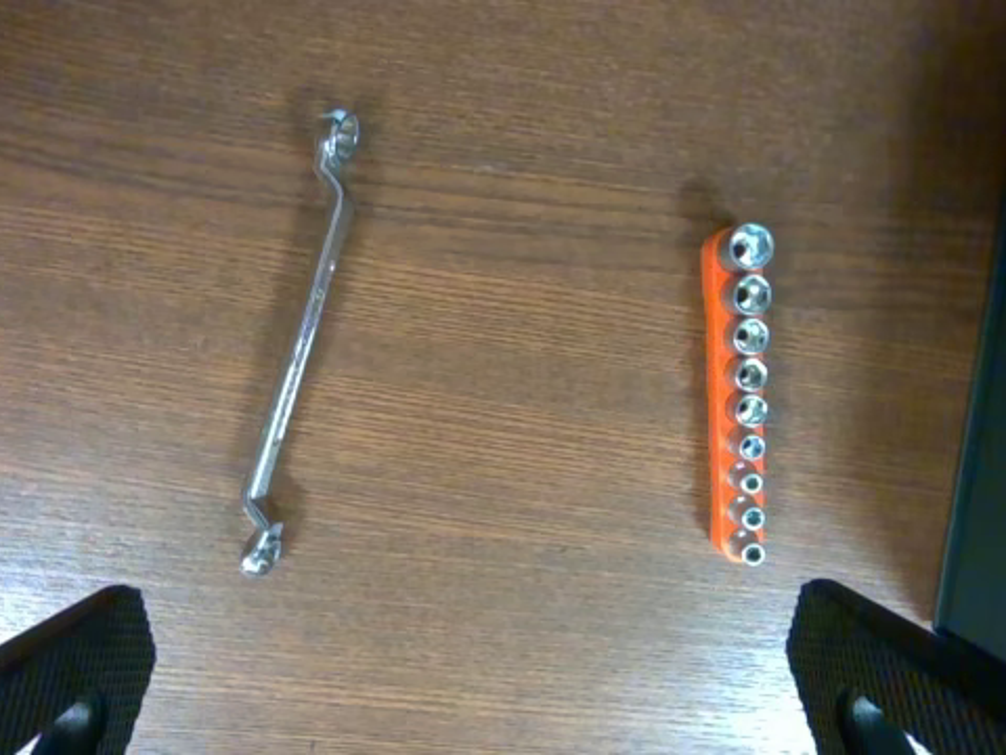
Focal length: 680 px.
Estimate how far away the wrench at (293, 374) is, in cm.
23.6
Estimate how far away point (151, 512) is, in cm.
24.7
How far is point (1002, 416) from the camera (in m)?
0.245
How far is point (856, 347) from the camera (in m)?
0.255
